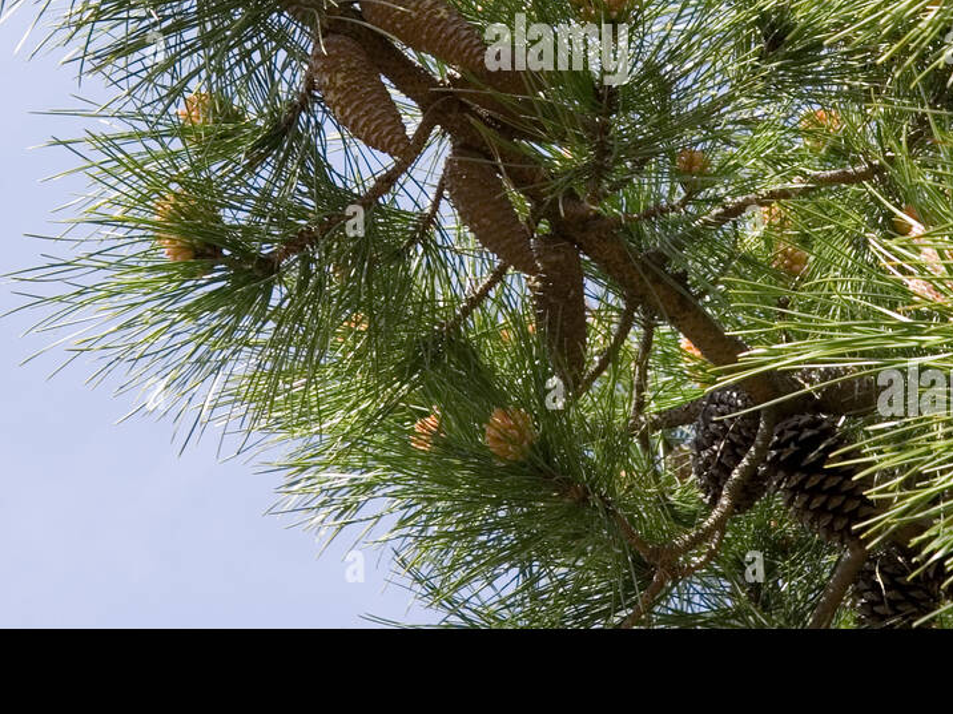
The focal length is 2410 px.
Operator: If you stretched a string from the brown pine cone near (816, 476) straight to the twig near (793, 190), how long would it be? [m]
Robot: 0.18 metres.
Operator: Width across the twig near (793, 190), please. [m]
Robot: 0.01 metres.
